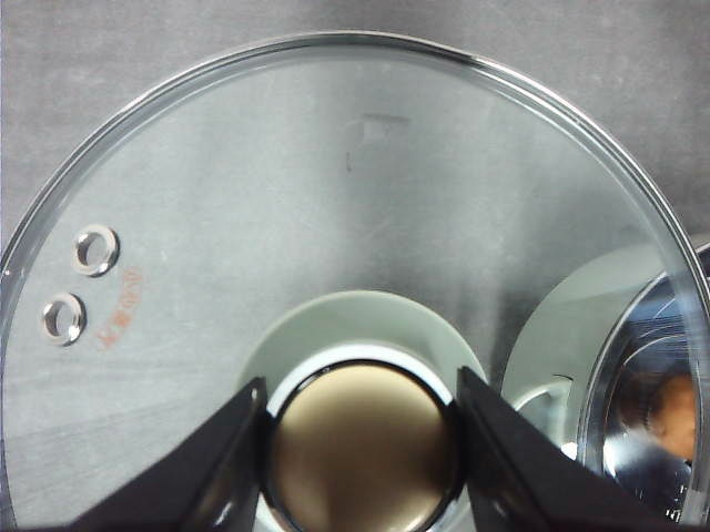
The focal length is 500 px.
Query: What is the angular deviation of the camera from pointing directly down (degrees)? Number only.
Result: 7
